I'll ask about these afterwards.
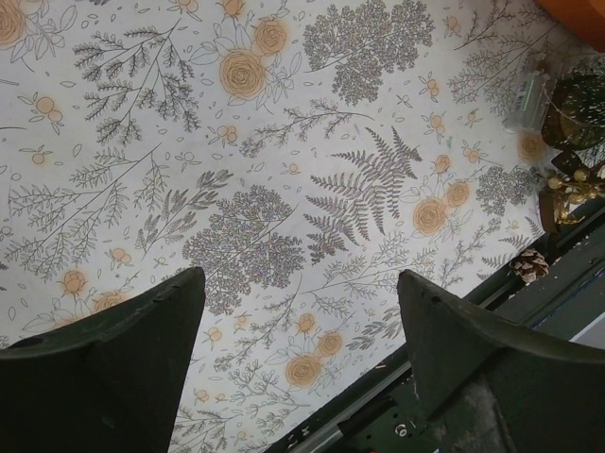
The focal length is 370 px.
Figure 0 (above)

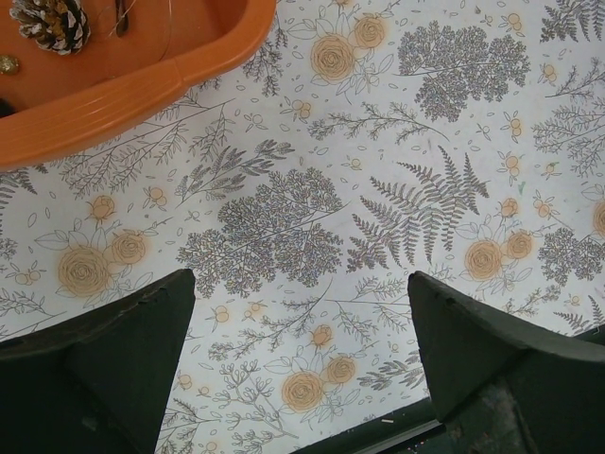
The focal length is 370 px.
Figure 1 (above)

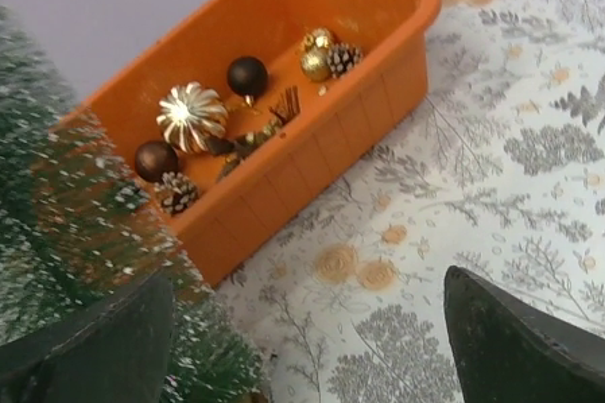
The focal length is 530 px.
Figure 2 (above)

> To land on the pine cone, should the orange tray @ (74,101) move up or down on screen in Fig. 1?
up
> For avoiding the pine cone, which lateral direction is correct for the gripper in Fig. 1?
right
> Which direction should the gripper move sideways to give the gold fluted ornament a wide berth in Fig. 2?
right
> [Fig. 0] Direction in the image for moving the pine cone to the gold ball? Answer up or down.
up
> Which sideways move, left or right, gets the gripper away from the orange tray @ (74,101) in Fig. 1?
right
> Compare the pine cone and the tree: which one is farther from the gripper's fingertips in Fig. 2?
the pine cone
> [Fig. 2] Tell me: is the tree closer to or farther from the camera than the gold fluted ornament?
closer
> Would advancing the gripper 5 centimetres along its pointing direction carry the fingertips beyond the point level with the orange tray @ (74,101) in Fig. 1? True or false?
false
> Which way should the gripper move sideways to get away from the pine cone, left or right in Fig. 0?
left
